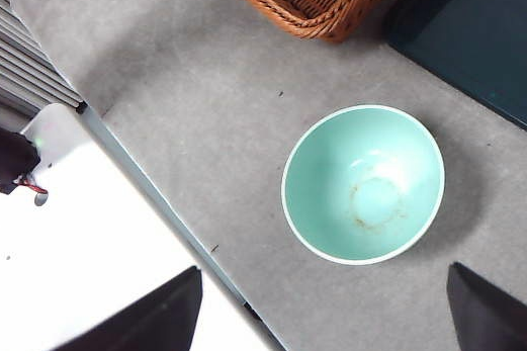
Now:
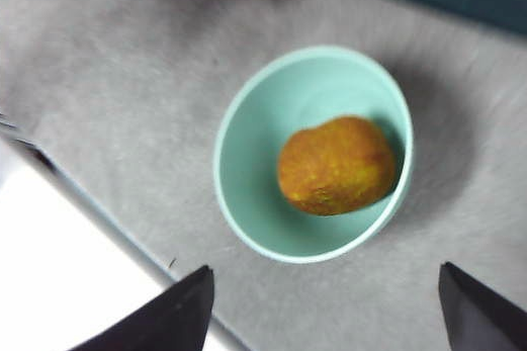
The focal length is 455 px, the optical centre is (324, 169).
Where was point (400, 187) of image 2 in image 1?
[426, 222]
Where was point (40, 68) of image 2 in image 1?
[122, 60]
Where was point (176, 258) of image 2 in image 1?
[218, 245]
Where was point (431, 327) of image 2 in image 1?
[421, 337]
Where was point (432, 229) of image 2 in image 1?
[435, 262]
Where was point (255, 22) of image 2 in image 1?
[321, 70]
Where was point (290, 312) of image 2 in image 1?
[309, 306]
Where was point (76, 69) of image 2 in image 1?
[155, 69]
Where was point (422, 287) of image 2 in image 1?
[419, 306]
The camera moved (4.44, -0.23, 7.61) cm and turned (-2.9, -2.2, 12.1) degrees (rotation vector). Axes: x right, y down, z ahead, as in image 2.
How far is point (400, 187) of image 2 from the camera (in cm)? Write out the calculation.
Match in image 1: (426, 222)
Lens distortion: small
Without the rotation = (426, 222) rotated by (2.9, 2.2, -12.1) degrees = (451, 175)
Disparity in x = 451 - 400 = 51 px
Pixels from centre = 451 - 324 = 127 px
Depth = (focal length * move right - pixels from centre * move ahead) / disparity = (455 * 4.44 - 127 * 7.61) / 51 = (2020.2 - 966.47) / 51 = 1053.73 / 51 = 20.7 cm
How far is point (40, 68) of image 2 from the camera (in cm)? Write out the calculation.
Match in image 1: (122, 60)
Lens distortion: small
Without the rotation = (122, 60) rotated by (2.9, 2.2, -12.1) degrees = (120, 81)
Disparity in x = 120 - 40 = 80 px
Pixels from centre = 120 - 324 = -204 px
Depth = (focal length * move right - pixels from centre * move ahead) / disparity = (455 * 4.44 - (-204) * 7.61) / 80 = (2020.2 - (-1552.44)) / 80 = 3572.64 / 80 = 44.7 cm
